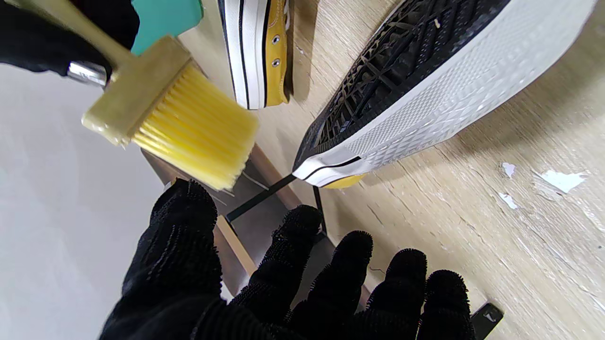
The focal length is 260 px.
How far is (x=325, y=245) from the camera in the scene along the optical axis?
0.517 meters

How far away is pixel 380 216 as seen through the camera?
0.297 meters

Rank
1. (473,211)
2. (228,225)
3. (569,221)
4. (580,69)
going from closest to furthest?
(580,69) < (569,221) < (473,211) < (228,225)

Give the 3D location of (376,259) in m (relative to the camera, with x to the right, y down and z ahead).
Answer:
(0.115, 0.112, 0.369)

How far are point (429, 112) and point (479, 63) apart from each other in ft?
0.065

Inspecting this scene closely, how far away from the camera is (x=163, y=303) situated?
62 mm

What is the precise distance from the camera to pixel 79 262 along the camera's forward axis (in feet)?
1.555

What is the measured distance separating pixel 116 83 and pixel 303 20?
6.39 inches

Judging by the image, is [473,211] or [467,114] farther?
[473,211]

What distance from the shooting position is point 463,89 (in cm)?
8.4

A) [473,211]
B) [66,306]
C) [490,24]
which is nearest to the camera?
[490,24]

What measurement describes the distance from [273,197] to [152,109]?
1.413 ft

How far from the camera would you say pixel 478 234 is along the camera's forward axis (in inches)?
7.60

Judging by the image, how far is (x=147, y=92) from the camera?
0.140 m

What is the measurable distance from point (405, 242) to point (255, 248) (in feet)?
1.058

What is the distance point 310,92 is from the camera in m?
0.280

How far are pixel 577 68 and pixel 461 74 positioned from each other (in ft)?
0.216

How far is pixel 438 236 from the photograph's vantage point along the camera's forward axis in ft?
0.758

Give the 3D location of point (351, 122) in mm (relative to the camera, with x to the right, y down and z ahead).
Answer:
(26, -27, 122)

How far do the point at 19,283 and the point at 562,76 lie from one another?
72.4cm

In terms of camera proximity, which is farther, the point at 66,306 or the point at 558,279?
the point at 66,306

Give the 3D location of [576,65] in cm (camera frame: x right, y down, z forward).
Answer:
(11.3, -4.6, 10.2)

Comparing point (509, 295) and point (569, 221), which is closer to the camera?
point (569, 221)
